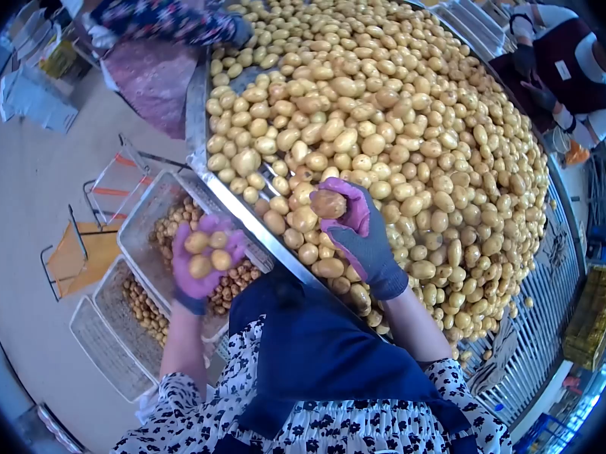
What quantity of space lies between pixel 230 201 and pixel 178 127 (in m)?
0.389

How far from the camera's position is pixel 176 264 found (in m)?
0.342

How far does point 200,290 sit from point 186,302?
0.034m

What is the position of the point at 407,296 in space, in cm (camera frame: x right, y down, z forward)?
(14.1, 9.5, 28.6)

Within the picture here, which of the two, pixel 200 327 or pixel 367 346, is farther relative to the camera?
pixel 200 327

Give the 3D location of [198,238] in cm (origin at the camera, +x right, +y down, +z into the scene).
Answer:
(-16.7, 2.0, 35.0)

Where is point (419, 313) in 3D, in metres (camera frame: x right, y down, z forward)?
(0.165, 0.124, 0.286)

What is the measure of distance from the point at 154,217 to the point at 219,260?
0.659 metres

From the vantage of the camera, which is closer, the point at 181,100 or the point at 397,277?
the point at 397,277

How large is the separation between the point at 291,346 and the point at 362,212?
6.80 inches

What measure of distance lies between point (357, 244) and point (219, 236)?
234 mm

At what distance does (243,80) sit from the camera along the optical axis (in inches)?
20.61

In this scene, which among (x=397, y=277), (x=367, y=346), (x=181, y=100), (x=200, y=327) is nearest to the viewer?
(x=367, y=346)

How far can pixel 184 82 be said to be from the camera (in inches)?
17.65

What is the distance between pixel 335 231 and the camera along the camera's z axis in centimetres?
27.2

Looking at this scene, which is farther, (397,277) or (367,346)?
(397,277)

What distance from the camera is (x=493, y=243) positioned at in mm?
364

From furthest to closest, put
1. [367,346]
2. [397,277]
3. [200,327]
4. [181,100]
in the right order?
[181,100] → [200,327] → [397,277] → [367,346]

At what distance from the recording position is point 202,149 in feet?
1.488

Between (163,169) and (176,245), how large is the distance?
1.604 feet

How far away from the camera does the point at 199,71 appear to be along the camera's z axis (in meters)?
0.463

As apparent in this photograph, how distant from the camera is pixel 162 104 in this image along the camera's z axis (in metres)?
0.454

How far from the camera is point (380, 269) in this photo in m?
0.280
